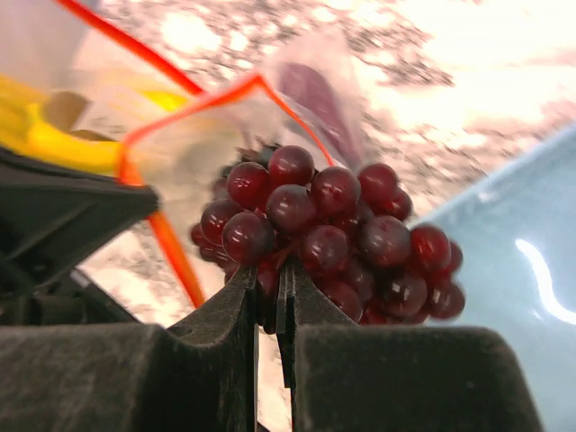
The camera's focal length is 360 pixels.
pixel [415, 176] depth from viewpoint = 0.326 m
line length pixel [500, 227] to pixel [331, 292] = 0.234 m
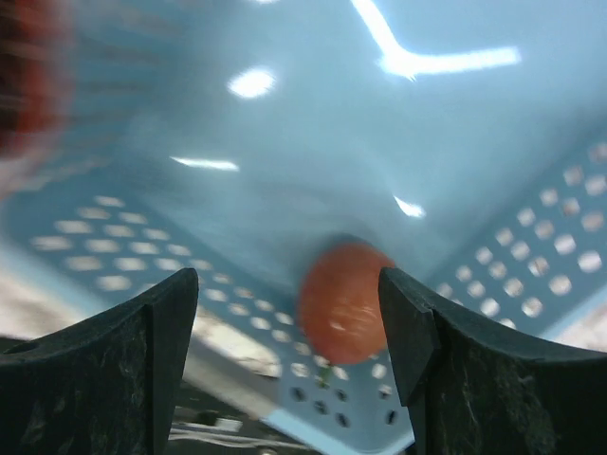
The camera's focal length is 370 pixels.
pixel [468, 108] depth from viewpoint = 0.197 m
line length pixel [319, 164] to pixel [116, 347] = 0.150 m
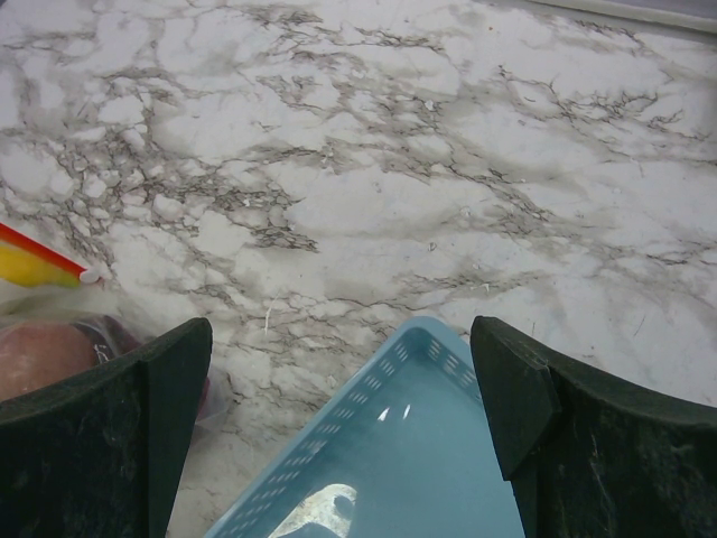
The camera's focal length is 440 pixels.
pixel [100, 277] depth from viewpoint = 0.426 m
line length pixel [412, 109] to pixel [286, 99] = 0.134 m
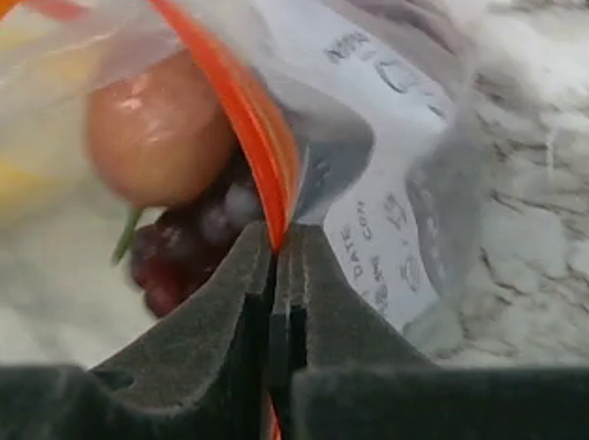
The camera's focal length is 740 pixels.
pixel [47, 211] depth from viewpoint = 0.478 m
line length pixel [520, 53] to pixel [510, 64] = 0.007 m
